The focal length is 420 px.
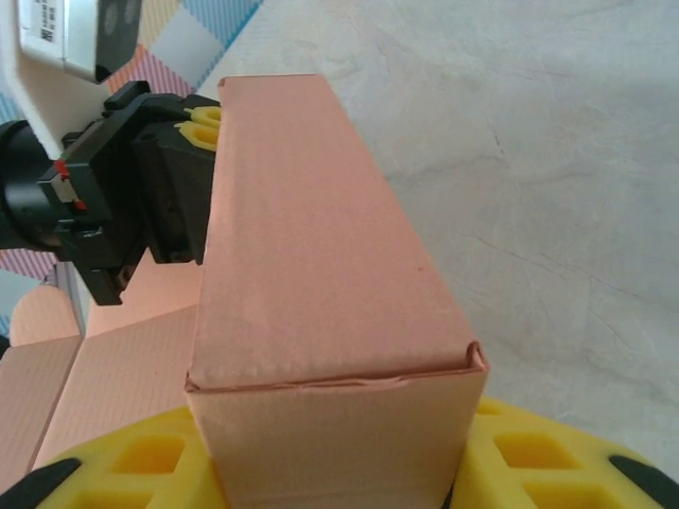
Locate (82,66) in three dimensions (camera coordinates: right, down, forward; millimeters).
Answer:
(-84, -63, 138)

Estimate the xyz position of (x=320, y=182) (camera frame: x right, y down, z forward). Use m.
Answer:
(-0.003, -0.016, 0.090)

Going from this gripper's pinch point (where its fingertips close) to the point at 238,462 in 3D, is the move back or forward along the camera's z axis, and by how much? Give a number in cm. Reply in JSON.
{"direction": "back", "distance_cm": 3.3}

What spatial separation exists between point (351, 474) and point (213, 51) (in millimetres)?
759

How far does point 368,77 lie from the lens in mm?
406

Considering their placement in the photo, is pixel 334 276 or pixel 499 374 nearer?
pixel 334 276

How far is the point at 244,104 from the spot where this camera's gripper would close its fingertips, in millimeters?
97

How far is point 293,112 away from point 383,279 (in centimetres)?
7.9

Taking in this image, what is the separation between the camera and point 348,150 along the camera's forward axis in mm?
105

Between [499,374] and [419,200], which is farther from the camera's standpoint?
[419,200]

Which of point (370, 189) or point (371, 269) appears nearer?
point (371, 269)

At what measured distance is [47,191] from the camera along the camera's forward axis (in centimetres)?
14.6

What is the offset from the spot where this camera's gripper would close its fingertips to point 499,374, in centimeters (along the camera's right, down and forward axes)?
(9.0, 3.1, 13.8)

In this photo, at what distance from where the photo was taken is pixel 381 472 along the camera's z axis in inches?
2.50

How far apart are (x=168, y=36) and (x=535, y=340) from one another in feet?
2.233

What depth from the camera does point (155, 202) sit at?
0.579 ft

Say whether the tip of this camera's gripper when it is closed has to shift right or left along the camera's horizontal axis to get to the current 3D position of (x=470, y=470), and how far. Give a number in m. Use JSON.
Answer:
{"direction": "right", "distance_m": 0.018}

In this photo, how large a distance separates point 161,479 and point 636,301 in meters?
0.229

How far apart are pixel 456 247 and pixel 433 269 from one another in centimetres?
21.9

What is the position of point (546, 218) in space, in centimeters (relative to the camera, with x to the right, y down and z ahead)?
(12.7, -2.2, 24.9)

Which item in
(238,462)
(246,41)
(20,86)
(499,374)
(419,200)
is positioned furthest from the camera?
(246,41)

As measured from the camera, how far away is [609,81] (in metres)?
0.259

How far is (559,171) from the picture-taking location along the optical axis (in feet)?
0.838

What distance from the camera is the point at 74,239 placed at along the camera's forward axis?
15.3 centimetres

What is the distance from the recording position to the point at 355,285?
0.065m

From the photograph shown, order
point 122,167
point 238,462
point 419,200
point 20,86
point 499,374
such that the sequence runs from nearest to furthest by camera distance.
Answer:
point 238,462 < point 20,86 < point 122,167 < point 499,374 < point 419,200
